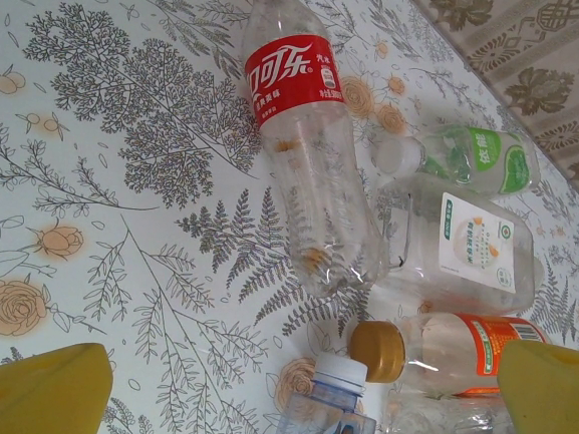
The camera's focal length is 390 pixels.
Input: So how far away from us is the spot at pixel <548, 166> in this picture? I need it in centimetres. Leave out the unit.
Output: 46.7
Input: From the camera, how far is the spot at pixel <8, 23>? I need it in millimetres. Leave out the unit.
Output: 226
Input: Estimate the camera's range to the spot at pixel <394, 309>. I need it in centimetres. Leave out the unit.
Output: 31.3
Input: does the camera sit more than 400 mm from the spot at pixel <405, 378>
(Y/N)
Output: N
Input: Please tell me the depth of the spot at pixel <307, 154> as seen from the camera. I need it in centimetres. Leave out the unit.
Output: 24.6
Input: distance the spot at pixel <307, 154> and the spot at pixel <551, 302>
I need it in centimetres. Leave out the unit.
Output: 34.4
